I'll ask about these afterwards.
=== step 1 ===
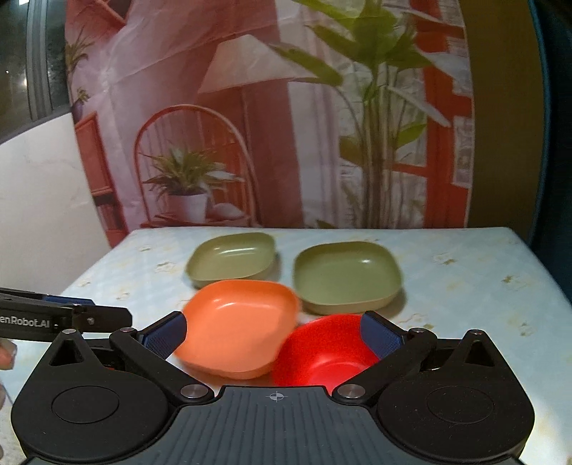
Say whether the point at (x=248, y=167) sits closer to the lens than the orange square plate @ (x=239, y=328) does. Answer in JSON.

{"value": false}

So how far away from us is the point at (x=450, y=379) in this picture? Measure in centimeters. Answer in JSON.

{"value_cm": 5.3}

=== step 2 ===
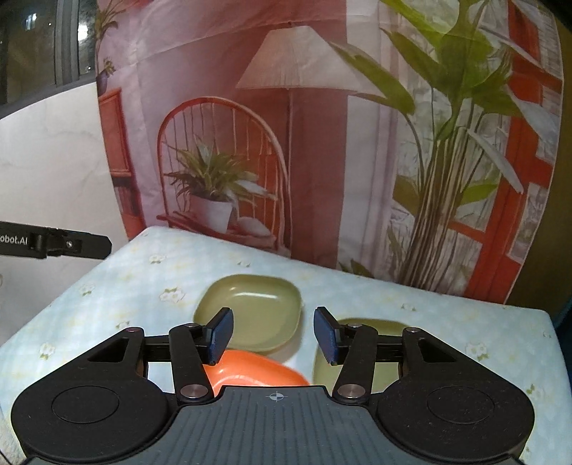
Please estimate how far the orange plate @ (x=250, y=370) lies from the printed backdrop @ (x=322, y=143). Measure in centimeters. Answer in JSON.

{"value_cm": 38.8}

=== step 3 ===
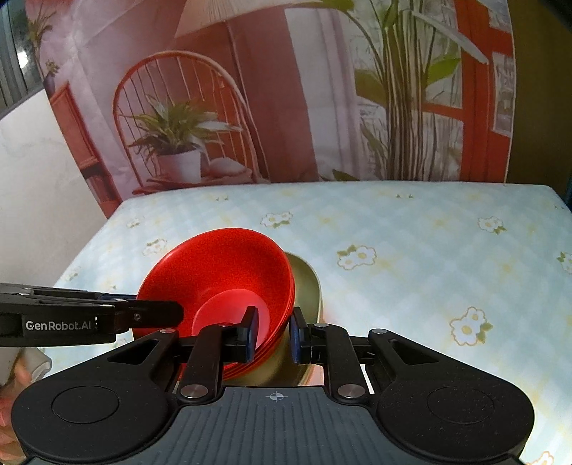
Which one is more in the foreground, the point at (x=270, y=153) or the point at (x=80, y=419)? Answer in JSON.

{"value": "point at (x=80, y=419)"}

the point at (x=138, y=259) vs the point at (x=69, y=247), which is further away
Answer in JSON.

{"value": "point at (x=69, y=247)"}

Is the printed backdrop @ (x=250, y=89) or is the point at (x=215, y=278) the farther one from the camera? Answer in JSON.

{"value": "printed backdrop @ (x=250, y=89)"}

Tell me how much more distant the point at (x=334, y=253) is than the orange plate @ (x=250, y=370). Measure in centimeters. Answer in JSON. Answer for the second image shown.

{"value_cm": 26.6}

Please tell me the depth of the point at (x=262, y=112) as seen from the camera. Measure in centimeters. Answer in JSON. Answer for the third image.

{"value_cm": 46.8}

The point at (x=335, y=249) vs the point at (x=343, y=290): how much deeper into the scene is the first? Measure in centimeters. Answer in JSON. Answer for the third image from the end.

{"value_cm": 6.0}

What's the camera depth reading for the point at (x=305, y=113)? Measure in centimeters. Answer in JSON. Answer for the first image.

{"value_cm": 51.2}

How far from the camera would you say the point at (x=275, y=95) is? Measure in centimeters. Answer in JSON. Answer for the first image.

{"value_cm": 51.0}

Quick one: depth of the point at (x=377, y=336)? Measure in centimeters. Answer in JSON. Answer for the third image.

{"value_cm": 8.6}

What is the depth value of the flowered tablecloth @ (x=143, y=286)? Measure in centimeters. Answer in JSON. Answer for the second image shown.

{"value_cm": 46.6}

